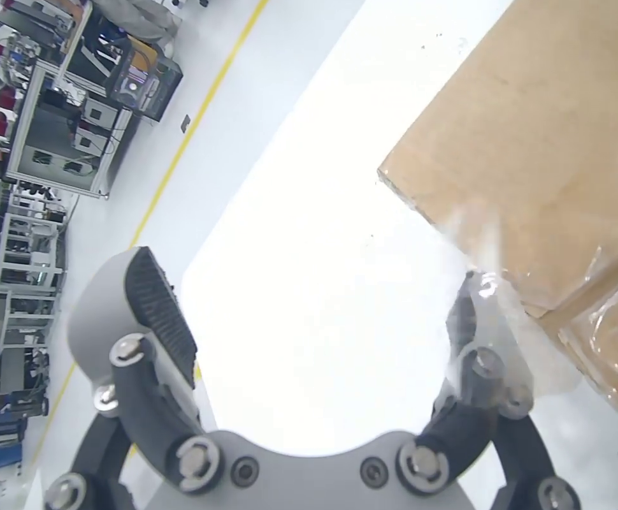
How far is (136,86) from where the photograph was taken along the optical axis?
7.766ft

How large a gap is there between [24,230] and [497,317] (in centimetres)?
578.1

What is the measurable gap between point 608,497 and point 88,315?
1.165 feet

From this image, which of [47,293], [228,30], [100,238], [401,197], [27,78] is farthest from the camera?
[47,293]

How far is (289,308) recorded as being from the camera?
0.452 meters

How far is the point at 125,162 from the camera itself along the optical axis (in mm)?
3025

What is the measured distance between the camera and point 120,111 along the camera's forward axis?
2.752 meters

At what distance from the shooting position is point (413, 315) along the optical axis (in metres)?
0.327

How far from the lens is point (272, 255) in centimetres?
49.3

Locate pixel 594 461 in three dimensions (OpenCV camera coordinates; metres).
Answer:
(0.221, 0.161, 0.211)

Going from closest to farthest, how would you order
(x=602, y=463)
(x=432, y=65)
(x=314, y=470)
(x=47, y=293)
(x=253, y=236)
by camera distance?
(x=314, y=470) < (x=602, y=463) < (x=432, y=65) < (x=253, y=236) < (x=47, y=293)

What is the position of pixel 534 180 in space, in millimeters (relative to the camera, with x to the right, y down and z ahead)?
(103, -34, 134)

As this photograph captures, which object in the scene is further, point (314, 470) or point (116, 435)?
point (116, 435)

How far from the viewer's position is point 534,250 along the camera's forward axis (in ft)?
0.427

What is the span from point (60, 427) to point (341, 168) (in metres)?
4.649

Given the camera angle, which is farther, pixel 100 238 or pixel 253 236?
pixel 100 238

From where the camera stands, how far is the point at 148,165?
2.593m

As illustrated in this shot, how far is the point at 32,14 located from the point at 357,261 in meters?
3.458

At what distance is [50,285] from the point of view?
13.547 feet

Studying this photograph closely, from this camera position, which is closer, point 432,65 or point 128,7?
point 432,65

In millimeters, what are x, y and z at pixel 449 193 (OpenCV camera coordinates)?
(74, -33, 159)

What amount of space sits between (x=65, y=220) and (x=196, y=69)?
3.603m

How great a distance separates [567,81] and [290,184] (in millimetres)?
390
